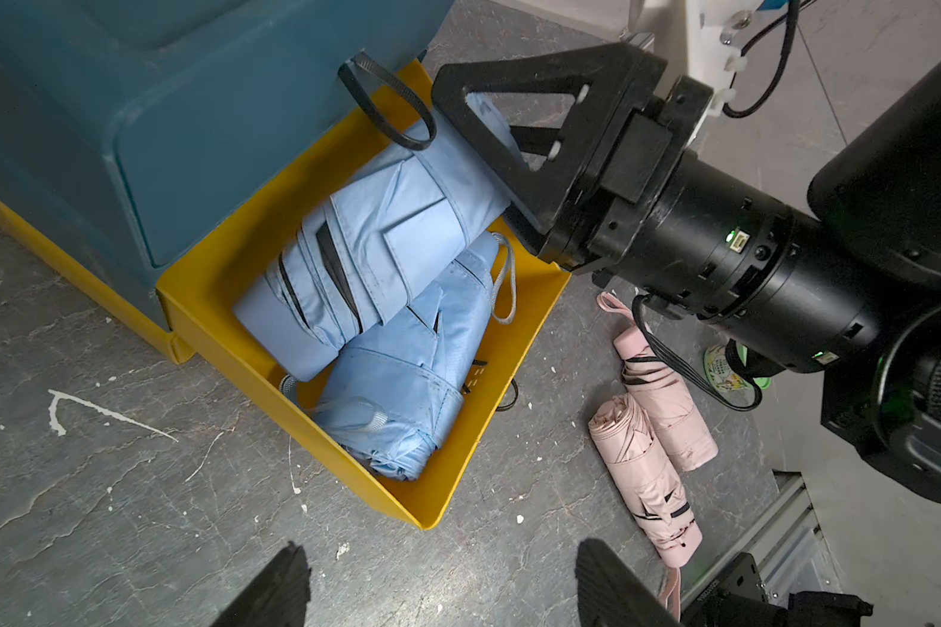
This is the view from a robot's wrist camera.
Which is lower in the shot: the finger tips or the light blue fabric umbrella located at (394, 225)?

the finger tips

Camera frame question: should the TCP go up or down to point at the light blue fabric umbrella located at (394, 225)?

up

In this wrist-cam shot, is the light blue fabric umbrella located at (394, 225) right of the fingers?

no

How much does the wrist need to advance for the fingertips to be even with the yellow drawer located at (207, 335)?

7.9 cm

